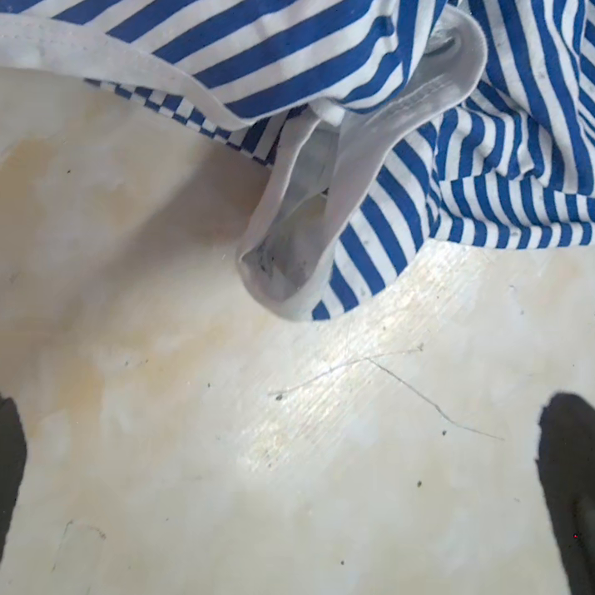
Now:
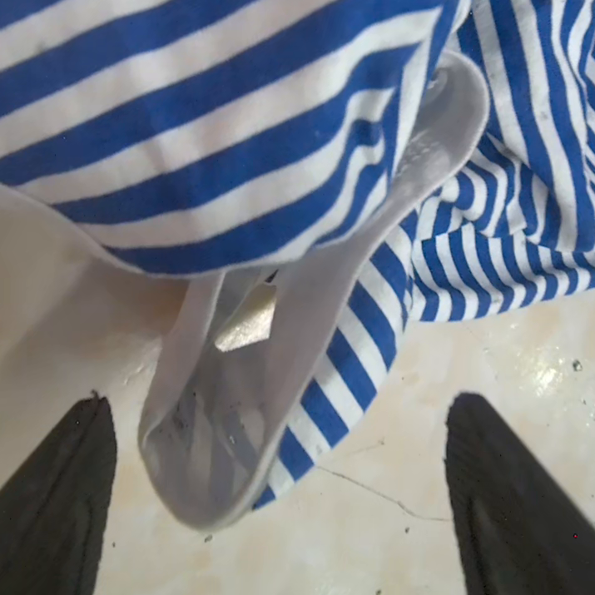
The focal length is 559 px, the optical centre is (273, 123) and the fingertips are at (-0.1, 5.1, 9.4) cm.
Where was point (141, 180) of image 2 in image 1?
[252, 45]
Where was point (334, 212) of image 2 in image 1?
[363, 71]
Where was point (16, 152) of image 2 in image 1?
[180, 36]
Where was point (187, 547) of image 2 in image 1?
[263, 404]
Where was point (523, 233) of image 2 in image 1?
[533, 176]
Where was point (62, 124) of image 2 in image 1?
[209, 14]
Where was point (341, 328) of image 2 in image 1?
[376, 198]
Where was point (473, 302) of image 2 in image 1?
[494, 232]
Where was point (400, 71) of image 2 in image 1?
out of view
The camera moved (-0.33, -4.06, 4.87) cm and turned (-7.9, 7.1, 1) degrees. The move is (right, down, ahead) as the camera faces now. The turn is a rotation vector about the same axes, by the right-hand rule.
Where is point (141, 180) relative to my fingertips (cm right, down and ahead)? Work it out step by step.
Same point in image 1: (252, 45)
Lens distortion: small
Without the rotation = (252, 45) rotated by (7.9, -7.1, -1) degrees = (178, -36)
Disparity in y = -36 - 180 = -216 px
Pixels from centre = -36 - 123 = -159 px
Depth = (focal length * move down - pixels from centre * move ahead) / disparity = (559 * (-4.06) - (-159) * 4.87) / (-216) = (-2269.54 - (-774.33)) / (-216) = -1495.21 / (-216) = 6.9 cm
Right of the camera = (x - centre x) * depth / focal length = (141 - 273) * 6.9 / 559 = -1.6 cm
Down from the camera = (y - centre y) * depth / focal length = (180 - 123) * 6.9 / 559 = 0.7 cm
From the fingertips = (right, down, depth) - fingertips = (-1.6, 0.7, 6.9) - (-0.1, 5.1, 9.4) = (-1.5, -4.4, -2.5) cm
Between the fingers? no
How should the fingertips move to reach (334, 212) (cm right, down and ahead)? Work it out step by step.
Same point in image 1: (363, 71)
Lens distortion: small
Without the rotation = (363, 71) rotated by (7.9, -7.1, -1) degrees = (292, -8)
Disparity in y = -8 - 212 = -220 px
Pixels from centre = -8 - 123 = -131 px
Depth = (focal length * move down - pixels from centre * move ahead) / disparity = (559 * (-4.06) - (-131) * 4.87) / (-220) = (-2269.54 - (-637.97)) / (-220) = -1631.57 / (-220) = 7.4 cm
Right of the camera = (x - centre x) * depth / focal length = (334 - 273) * 7.4 / 559 = 0.8 cm
Down from the camera = (y - centre y) * depth / focal length = (212 - 123) * 7.4 / 559 = 1.2 cm
From the fingertips = (right, down, depth) - fingertips = (0.8, 1.2, 7.4) - (-0.1, 5.1, 9.4) = (0.9, -3.9, -2.0) cm
Between the fingers? no
